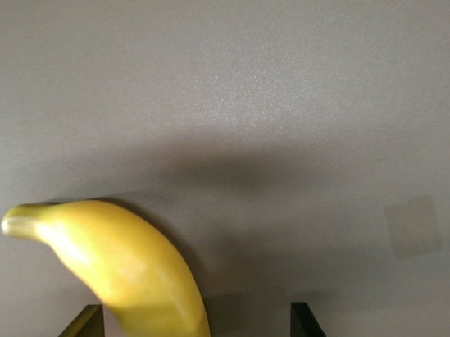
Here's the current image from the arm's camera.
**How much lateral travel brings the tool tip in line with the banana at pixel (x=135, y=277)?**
0.026 meters left, roughly.

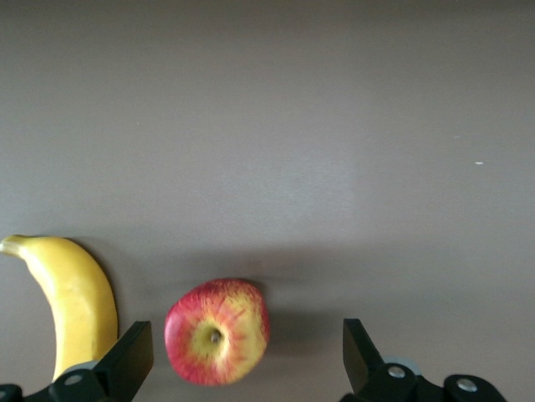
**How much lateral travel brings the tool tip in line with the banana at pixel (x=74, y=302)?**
0.134 meters left, roughly.

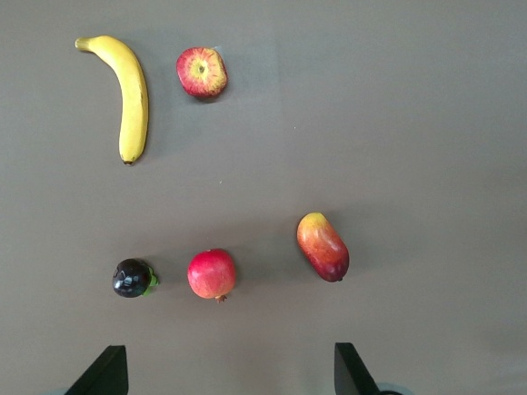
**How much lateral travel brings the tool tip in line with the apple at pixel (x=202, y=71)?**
0.064 meters left, roughly.

